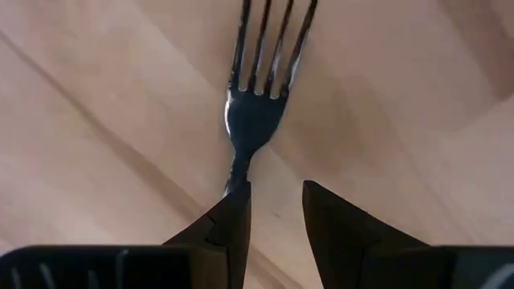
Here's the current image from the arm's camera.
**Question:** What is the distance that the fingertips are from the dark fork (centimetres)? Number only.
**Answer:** 3.5

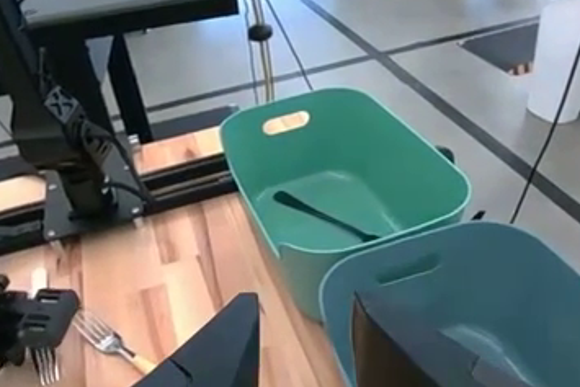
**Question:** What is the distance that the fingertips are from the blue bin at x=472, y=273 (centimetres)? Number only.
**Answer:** 39.6

